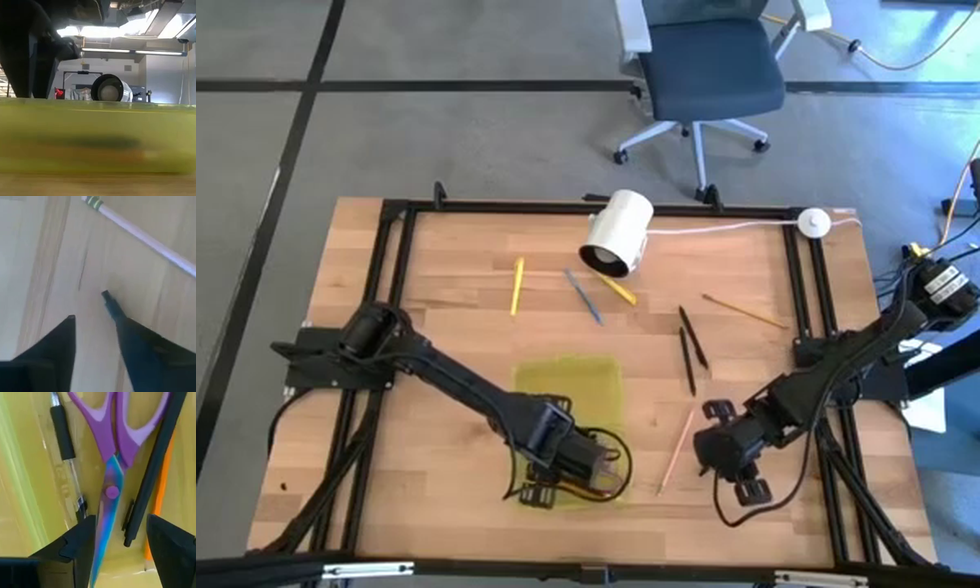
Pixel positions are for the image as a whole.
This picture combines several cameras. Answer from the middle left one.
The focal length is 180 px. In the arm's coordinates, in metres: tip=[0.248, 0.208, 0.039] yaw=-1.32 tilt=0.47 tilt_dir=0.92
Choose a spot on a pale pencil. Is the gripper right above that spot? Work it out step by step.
Pale pencil: pixel (167, 256)
Going straight down, the gripper lands at: (108, 315)
Error right in the picture ≈ 0.046 m
Error up in the picture ≈ 0.048 m
Picture right, in the arm's axes = (cos(yaw), sin(yaw)) = (cos(-1.32), sin(-1.32)) = (0.248, -0.969)
Picture up, in the arm's axes = (-sin(yaw), cos(yaw)) = (0.969, 0.248)
Move = error right × picture right + error up × picture up = 0.046 × (0.248, -0.969) + 0.048 × (0.969, 0.248) = (0.058, -0.033) m
Goal = tip + move = (0.248, 0.208) + (0.058, -0.033) = (0.306, 0.175) m
Length of the move = √(0.058² + (-0.033)²) = 0.067 m
Lined up (within 0.02 m)? 0.067 ≥ 0.02, so no
